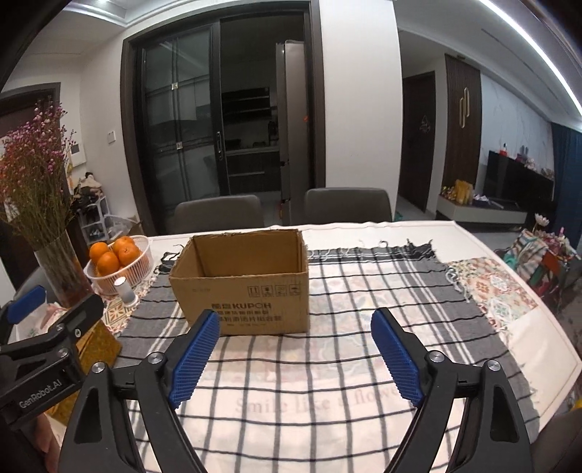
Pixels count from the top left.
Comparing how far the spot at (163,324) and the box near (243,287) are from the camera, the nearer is the box near (243,287).
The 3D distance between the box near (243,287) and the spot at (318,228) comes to 51 centimeters.
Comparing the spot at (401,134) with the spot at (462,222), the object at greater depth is the spot at (462,222).
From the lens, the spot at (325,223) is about 86 centimeters away.
